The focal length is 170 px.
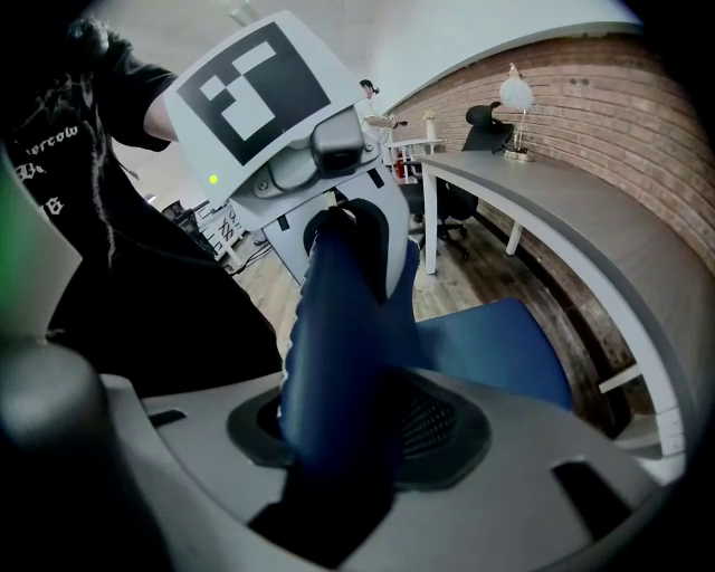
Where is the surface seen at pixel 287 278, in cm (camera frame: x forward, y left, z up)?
(147.0, 66.0, 5.7)

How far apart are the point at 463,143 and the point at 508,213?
160.5 cm

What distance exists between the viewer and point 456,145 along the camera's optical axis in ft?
4.163

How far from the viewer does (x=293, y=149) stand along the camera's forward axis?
81 millimetres

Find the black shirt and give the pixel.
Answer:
(67, 146)

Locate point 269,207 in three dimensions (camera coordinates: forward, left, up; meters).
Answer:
(0.099, 0.060, 0.052)

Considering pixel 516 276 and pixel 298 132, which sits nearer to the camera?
pixel 298 132

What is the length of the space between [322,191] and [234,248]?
3.342 m

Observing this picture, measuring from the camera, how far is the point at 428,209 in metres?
0.802

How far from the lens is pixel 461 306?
87.1 centimetres

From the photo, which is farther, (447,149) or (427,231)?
(447,149)

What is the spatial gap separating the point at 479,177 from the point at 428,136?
185.1 centimetres

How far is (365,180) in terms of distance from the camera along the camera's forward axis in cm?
11.0

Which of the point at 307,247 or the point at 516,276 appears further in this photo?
the point at 516,276

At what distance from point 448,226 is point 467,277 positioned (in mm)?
487

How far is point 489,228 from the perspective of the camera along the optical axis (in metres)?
1.238

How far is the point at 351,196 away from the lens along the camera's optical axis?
0.114 meters

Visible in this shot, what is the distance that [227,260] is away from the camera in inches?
85.42
